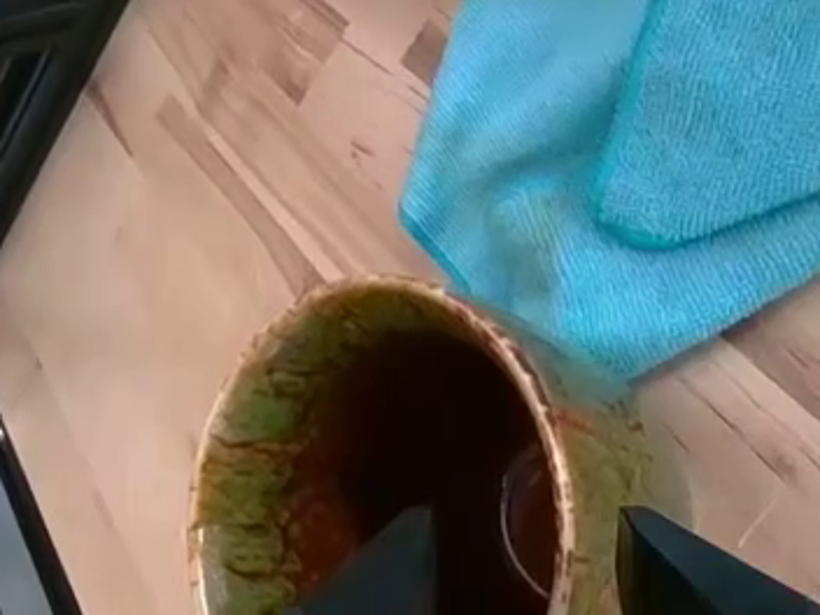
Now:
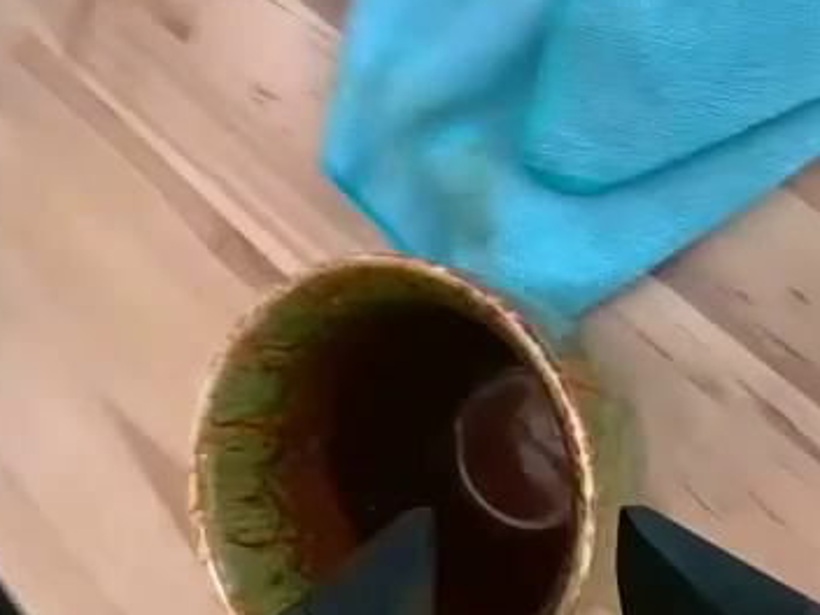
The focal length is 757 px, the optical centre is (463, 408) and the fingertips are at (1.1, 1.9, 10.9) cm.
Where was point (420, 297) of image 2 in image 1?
[429, 325]
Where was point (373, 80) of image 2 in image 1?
[454, 131]
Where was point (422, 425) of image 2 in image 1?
[464, 481]
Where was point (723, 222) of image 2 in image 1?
[803, 284]
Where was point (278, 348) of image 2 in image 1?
[292, 372]
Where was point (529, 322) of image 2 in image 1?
[526, 353]
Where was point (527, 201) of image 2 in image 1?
[593, 254]
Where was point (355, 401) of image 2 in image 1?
[383, 442]
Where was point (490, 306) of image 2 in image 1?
[484, 331]
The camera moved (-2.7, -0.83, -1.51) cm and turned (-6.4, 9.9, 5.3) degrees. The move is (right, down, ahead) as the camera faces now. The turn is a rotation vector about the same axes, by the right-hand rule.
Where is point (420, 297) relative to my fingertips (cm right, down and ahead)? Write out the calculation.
In image 1: (429, 325)
Lens distortion: small
Corrected for the turn = (429, 325) rotated by (6.4, -9.9, -5.3) degrees = (282, 245)
Shift in x = 282 − 420 = -138 px
Pixels from centre = 282 − 463 = -181 px
Depth = (focal length × move right − pixels from centre × move ahead) / shift = (757 × (-2.7) − (-181) × (-1.51)) / (-138) = (-2043.9 − 273.31) / (-138) = -2317.21 / (-138) = 16.8 cm
Right of the camera = (x − centre x) × depth / focal length = (420 − 463) × 16.8 / 757 = -1.0 cm
Down from the camera = (y − centre y) × depth / focal length = (297 − 408) × 16.8 / 757 = -2.5 cm
Offset = (right, down, depth) − fingertips = (-1.0, -2.5, 16.8) − (1.1, 1.9, 10.9) = (-2.1, -4.4, 5.9) cm
Between the fingers? no
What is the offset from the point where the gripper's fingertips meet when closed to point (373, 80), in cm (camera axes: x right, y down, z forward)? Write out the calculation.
In image 1: (454, 131)
Lens distortion: small
Corrected for the turn = (454, 131) rotated by (6.4, -9.9, -5.3) degrees = (286, 32)
Shift in x = 286 − 373 = -87 px
Pixels from centre = 286 − 463 = -177 px
Depth = (focal length × move right − pixels from centre × move ahead) / shift = (757 × (-2.7) − (-177) × (-1.51)) / (-87) = (-2043.9 − 267.27) / (-87) = -2311.17 / (-87) = 26.6 cm
Right of the camera = (x − centre x) × depth / focal length = (373 − 463) × 26.6 / 757 = -3.2 cm
Down from the camera = (y − centre y) × depth / focal length = (80 − 408) × 26.6 / 757 = -11.5 cm
Offset = (right, down, depth) − fingertips = (-3.2, -11.5, 26.6) − (1.1, 1.9, 10.9) = (-4.3, -13.4, 15.7) cm
Between the fingers? no
